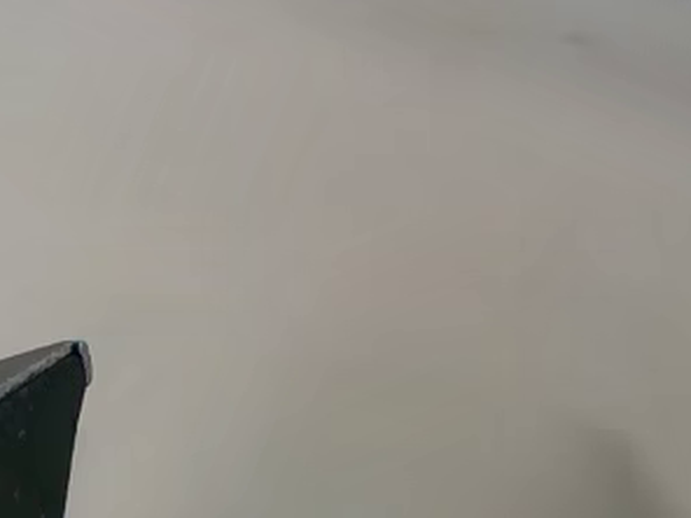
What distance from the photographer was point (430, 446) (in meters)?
0.121

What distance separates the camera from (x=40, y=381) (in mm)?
81

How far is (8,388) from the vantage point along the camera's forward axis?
7.6 cm

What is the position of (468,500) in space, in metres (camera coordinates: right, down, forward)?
(0.016, 0.031, 0.116)

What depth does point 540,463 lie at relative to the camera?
119 millimetres

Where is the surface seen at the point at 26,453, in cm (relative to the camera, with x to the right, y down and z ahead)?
(-2.7, 1.7, 7.8)

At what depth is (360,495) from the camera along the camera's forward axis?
116 mm

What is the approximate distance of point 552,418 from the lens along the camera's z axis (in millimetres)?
123

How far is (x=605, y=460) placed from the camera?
0.385 ft

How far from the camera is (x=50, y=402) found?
0.083 metres

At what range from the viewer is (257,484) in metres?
0.115
